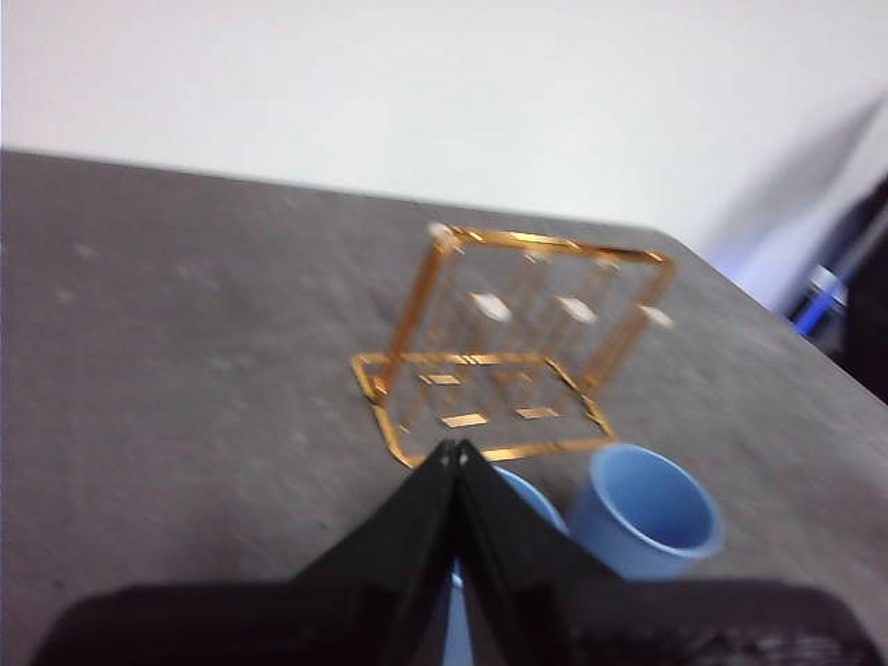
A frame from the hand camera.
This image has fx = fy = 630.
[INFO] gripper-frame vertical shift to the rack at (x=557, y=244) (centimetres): down: 4
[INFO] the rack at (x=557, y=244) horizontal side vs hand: right
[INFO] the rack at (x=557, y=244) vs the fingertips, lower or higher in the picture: higher
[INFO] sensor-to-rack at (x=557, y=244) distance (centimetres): 49
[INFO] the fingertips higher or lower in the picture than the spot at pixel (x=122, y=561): higher
